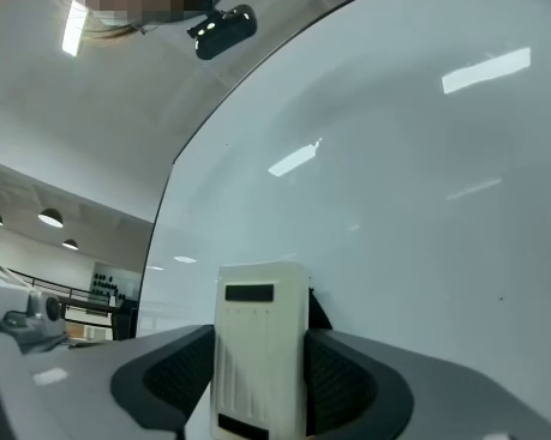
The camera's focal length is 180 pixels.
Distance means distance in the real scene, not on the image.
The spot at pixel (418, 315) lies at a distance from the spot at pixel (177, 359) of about 13.1 centimetres.
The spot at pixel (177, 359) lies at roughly 5.7 centimetres from the camera.
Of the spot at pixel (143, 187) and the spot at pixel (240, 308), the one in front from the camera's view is the spot at pixel (240, 308).
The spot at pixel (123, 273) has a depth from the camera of 592.0 centimetres.
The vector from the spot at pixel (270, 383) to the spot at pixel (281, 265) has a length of 6.1 centimetres.
